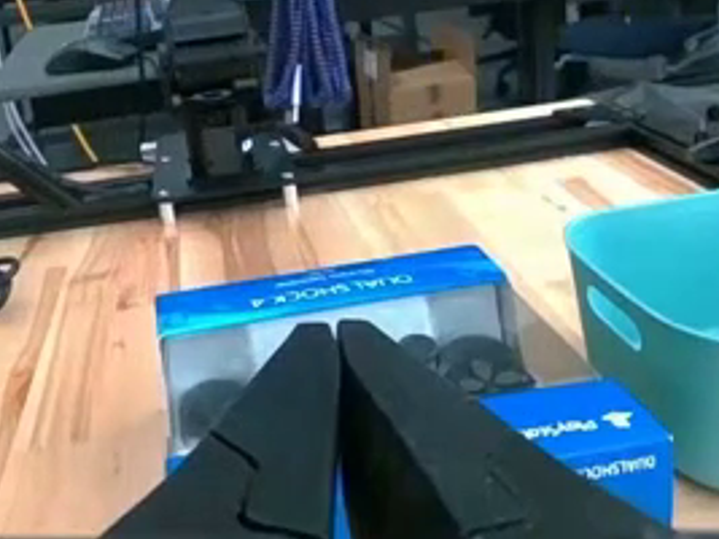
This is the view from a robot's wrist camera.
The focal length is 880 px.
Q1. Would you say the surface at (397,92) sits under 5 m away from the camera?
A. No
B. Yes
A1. B

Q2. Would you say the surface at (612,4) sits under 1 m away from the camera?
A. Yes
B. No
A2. B

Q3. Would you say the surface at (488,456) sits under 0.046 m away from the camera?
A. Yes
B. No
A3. B

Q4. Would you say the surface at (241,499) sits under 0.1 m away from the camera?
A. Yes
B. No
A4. A

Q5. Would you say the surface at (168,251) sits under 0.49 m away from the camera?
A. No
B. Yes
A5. A

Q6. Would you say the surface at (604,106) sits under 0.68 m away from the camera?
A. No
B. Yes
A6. A

